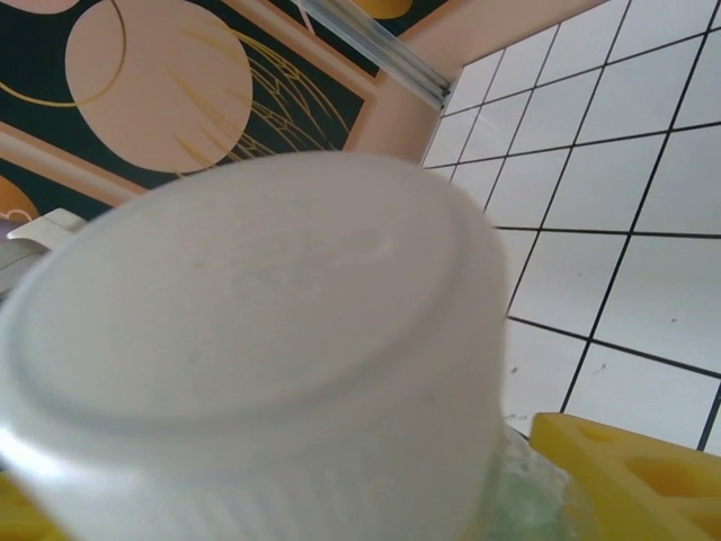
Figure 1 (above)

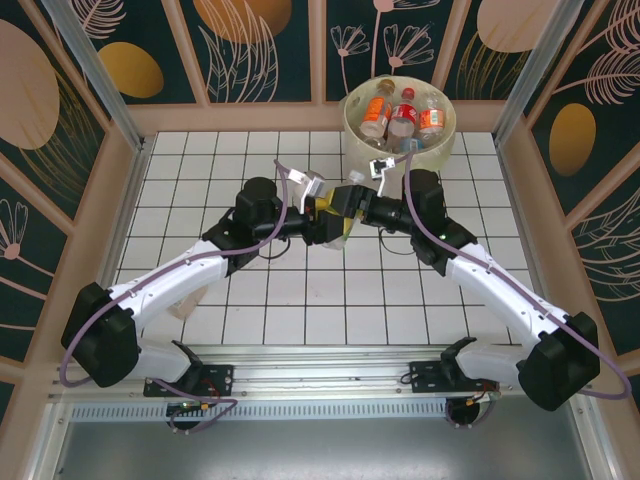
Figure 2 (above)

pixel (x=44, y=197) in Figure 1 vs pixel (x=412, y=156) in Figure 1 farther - Pixel (x=412, y=156) in Figure 1.
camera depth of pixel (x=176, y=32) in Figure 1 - 0.644 meters.
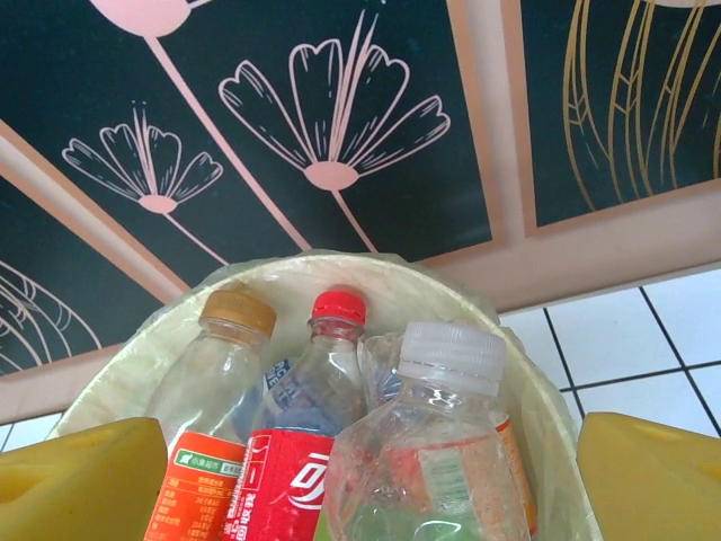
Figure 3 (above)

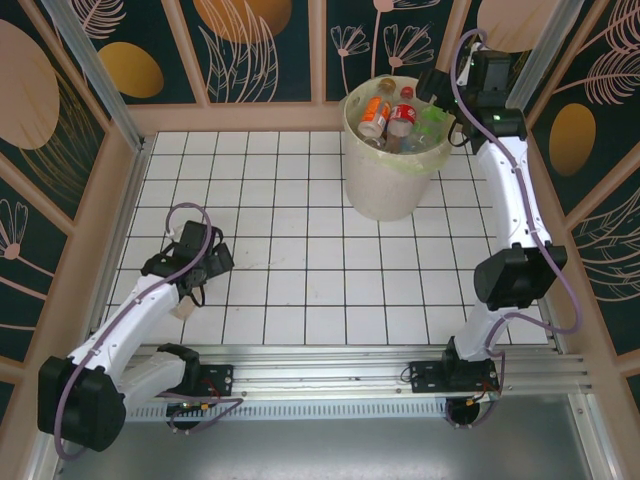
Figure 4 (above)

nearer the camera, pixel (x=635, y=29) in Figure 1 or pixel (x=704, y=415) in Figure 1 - Pixel (x=704, y=415) in Figure 1.
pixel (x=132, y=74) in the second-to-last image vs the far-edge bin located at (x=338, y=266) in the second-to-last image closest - The far-edge bin located at (x=338, y=266) in the second-to-last image.
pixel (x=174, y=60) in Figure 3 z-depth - 0.283 meters.
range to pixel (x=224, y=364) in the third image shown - 0.229 meters.
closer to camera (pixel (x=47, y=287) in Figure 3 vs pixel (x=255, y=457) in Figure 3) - Pixel (x=255, y=457) in Figure 3.
